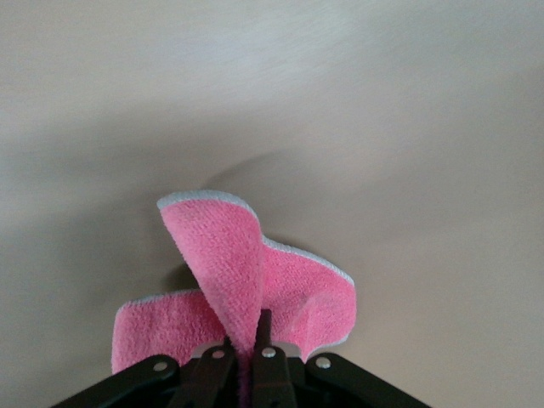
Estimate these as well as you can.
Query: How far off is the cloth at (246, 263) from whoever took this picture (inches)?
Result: approximately 5.7 in
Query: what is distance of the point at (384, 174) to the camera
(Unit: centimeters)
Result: approximately 21.4 cm
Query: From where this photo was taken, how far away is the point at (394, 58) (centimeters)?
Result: approximately 19.3 cm
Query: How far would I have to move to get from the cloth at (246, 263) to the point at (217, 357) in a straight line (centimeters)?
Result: approximately 4.2 cm
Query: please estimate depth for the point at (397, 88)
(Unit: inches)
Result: approximately 7.8 in
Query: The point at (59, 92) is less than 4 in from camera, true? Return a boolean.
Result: false
